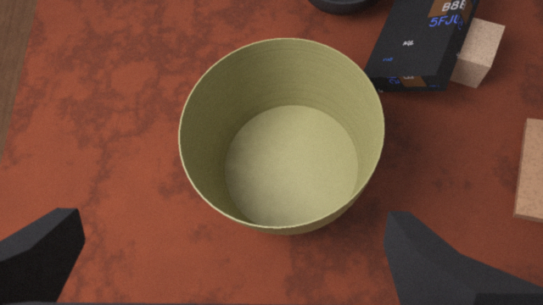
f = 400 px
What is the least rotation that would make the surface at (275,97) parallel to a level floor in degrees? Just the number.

79

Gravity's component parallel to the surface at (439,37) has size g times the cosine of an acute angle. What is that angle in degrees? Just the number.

55

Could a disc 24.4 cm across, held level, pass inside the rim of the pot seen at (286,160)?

no

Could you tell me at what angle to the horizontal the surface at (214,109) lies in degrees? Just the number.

84

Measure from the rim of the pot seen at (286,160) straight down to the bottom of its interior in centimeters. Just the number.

11.1

